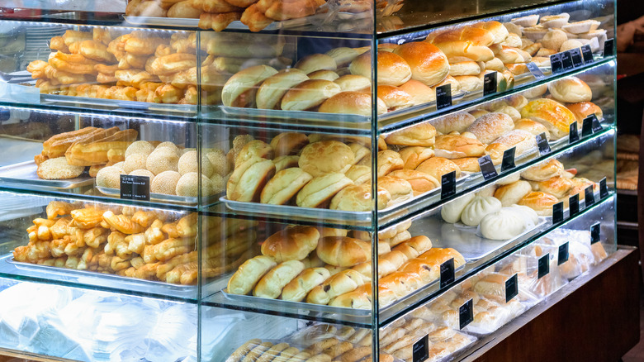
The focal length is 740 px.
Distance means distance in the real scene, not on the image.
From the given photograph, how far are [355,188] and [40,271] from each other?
1157mm

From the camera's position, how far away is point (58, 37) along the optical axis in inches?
91.7

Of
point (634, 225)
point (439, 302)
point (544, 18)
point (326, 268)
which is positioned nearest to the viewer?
point (326, 268)

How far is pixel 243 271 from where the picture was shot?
209 cm

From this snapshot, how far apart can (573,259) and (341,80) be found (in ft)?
5.53

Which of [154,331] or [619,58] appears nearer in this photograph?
[154,331]

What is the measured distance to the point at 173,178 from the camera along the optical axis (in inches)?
86.9

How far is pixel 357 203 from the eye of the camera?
191 centimetres

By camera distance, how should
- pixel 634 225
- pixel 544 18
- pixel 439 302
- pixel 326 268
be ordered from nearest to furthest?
pixel 326 268
pixel 439 302
pixel 544 18
pixel 634 225

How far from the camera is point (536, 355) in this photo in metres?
2.71

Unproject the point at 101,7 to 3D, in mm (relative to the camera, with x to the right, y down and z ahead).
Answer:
(-676, -531, 2283)

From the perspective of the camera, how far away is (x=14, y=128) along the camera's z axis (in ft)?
8.01

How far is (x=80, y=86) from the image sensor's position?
2312 mm

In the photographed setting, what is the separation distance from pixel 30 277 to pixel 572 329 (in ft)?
6.73

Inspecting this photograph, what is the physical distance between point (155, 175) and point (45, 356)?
0.76 meters

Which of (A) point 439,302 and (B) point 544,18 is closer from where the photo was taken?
(A) point 439,302

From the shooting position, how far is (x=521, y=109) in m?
3.11

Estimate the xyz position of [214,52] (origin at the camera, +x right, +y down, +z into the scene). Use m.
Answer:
(-0.30, -0.36, 2.09)

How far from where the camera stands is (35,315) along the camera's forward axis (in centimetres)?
250

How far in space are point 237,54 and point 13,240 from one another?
43.2 inches

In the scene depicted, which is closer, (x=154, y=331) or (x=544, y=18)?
(x=154, y=331)

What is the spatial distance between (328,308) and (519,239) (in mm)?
1053

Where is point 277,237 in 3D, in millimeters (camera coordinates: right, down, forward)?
(-122, 156, 2049)
